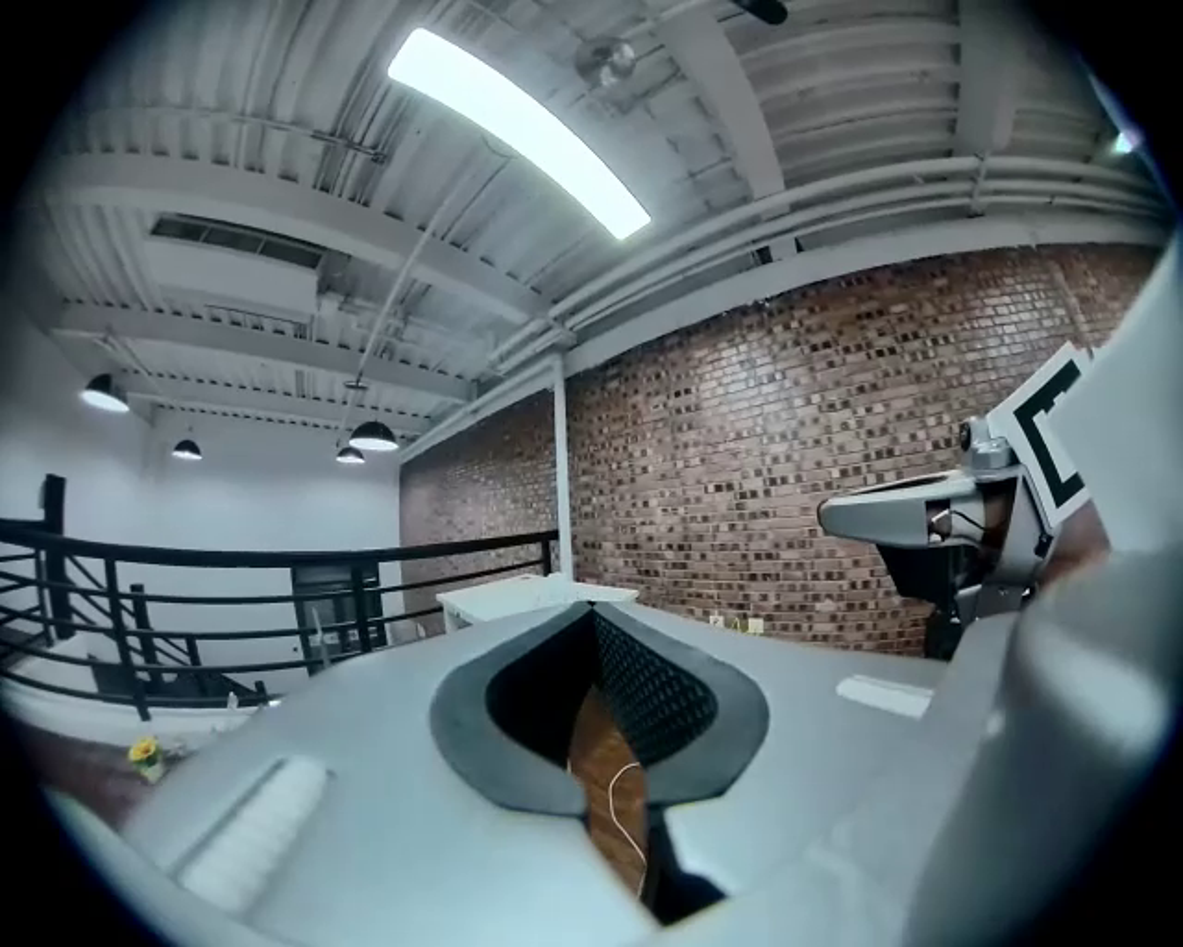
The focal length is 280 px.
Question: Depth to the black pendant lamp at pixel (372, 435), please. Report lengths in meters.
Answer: Close to 2.273 metres.

